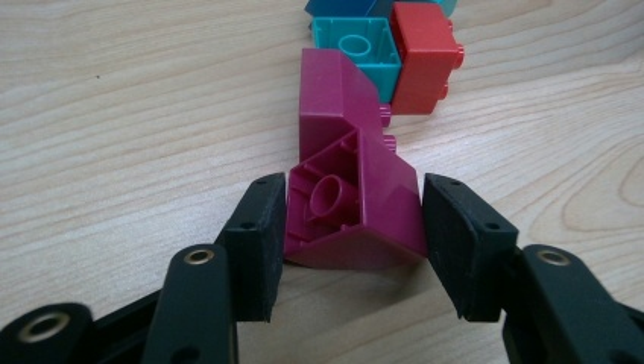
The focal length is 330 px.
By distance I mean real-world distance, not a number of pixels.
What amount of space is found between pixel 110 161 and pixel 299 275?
0.273 feet

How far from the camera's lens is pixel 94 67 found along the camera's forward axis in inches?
5.79

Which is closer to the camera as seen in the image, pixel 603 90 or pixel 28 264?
pixel 28 264

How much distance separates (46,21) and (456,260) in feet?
0.69

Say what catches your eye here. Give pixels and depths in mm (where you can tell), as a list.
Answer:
- red brick [426,64]: 120 mm
- magenta sloped brick [357,213]
- teal brick [357,46]: 135 mm

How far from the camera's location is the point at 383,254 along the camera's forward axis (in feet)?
0.27

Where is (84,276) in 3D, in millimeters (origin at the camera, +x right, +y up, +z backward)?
(-73, -29, -100)

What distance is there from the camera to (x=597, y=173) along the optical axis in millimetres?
131

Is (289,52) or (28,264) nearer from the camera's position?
(28,264)

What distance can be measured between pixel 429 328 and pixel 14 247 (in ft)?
0.43

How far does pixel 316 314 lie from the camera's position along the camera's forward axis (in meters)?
0.10

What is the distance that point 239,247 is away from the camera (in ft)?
0.22

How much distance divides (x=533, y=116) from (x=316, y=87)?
0.345 feet

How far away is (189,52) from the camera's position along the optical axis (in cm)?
15.6

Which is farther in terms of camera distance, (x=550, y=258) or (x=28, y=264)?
(x=28, y=264)

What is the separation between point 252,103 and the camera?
141 mm

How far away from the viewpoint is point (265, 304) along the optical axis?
0.235 feet

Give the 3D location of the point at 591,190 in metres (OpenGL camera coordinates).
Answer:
(0.104, -0.003, -0.126)
